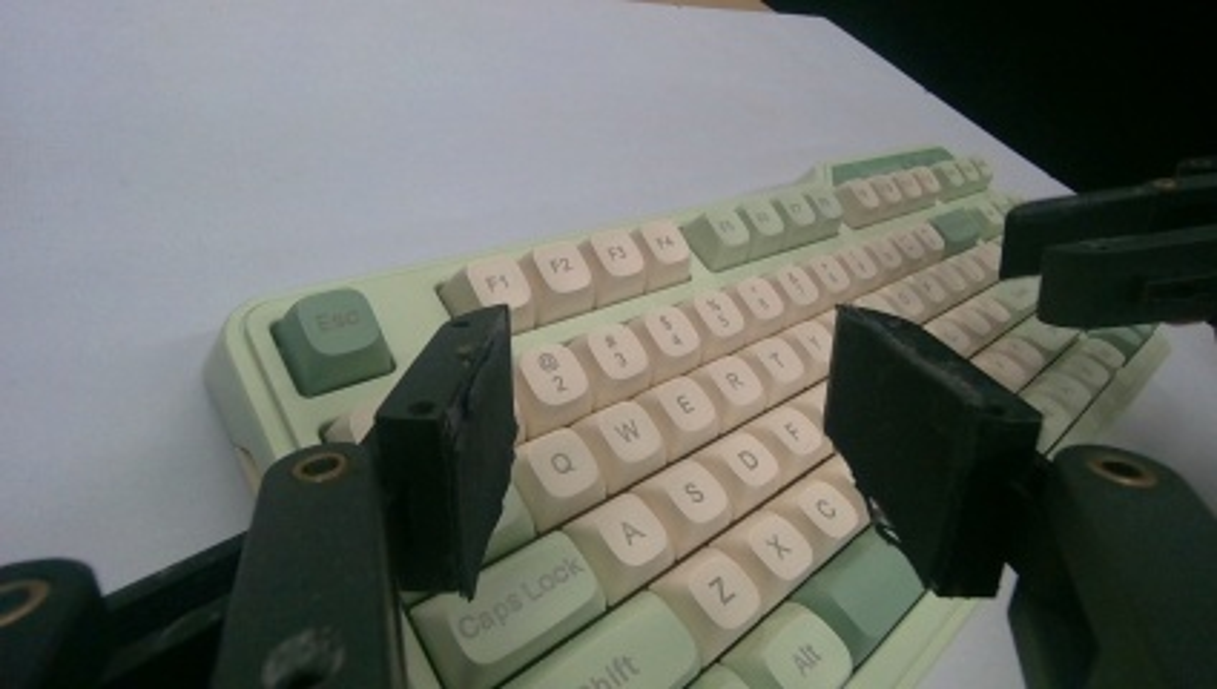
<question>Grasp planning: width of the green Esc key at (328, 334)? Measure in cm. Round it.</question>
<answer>2 cm.</answer>
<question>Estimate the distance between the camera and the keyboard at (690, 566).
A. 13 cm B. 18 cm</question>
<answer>A</answer>
